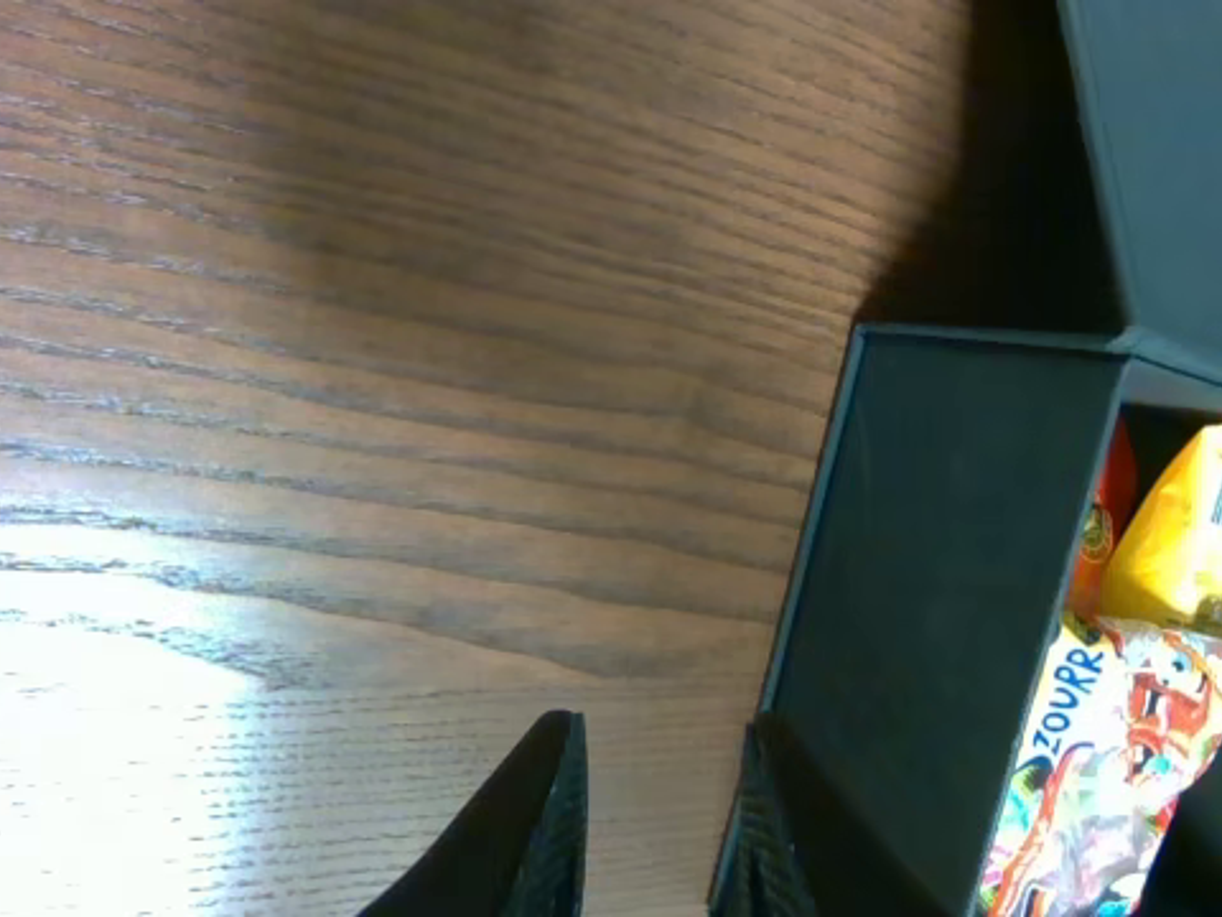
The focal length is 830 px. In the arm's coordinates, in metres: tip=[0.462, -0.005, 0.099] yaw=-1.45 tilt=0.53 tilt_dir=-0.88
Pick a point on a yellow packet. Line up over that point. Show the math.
Yellow packet: pixel (1202, 548)
Where the gripper would land: (447, 527)
Offset right in the image ≈ 0.205 m
Offset up in the image ≈ -0.015 m
Image right, in the arm's axes = (cos(yaw), sin(yaw)) = (cos(-1.45), sin(-1.45)) = (0.121, -0.993)
Image up, in the arm's axes = (-sin(yaw), cos(yaw)) = (0.993, 0.121)
Move = offset right · image right + offset up · image up = 0.205 · (0.121, -0.993) + (-0.015) · (0.993, 0.121) = (0.010, -0.205) m
New position = tip + move = (0.462, -0.005) + (0.010, -0.205) = (0.472, -0.210) m
Distance to move = √(0.010² + (-0.205)²) = 0.205 m
Lined up before the move (within 0.02 m)? 0.205 ≥ 0.02, so no
